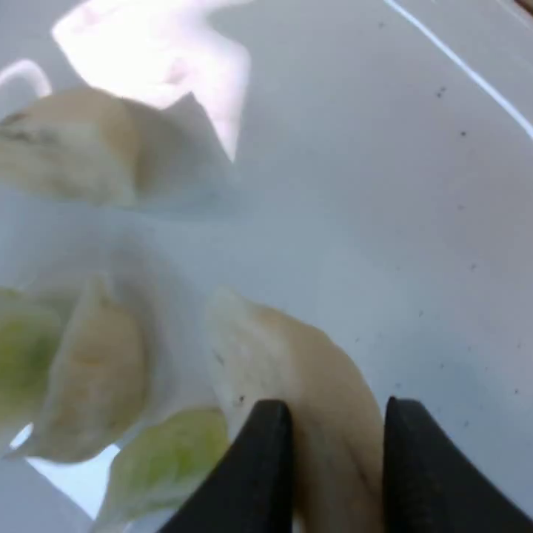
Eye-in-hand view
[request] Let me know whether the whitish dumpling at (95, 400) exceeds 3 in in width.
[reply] nope
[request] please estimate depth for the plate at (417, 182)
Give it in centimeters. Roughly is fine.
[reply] Depth: 19 cm.
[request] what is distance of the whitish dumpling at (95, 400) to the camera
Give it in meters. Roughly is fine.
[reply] Roughly 0.19 m.
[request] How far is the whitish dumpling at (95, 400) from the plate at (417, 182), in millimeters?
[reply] It's about 111 mm.
